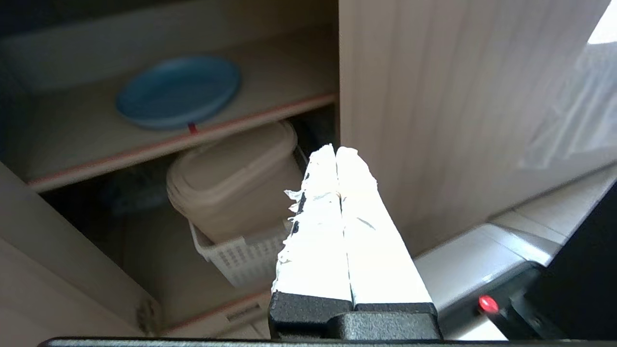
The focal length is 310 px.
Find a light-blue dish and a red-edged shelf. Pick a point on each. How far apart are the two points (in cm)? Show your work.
Light-blue dish: pixel (178, 91), depth ≈ 53.0 cm
Red-edged shelf: pixel (183, 140), depth ≈ 44.9 cm
Offset across the image ≈ 10.3 cm
Depth offset = 53.0 - 44.9 = 8.1 cm
Distance = sqrt(offset across the image^2 + depth offset^2) = sqrt(10.3^2 + 8.1^2) = 13.1 cm
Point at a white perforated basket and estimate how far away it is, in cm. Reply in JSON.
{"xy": [235, 257], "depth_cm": 61.3}
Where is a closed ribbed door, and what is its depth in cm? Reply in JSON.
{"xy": [433, 105], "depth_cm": 42.1}
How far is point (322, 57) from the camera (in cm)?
57.2
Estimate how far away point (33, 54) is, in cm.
53.3
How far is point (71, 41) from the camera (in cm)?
54.2
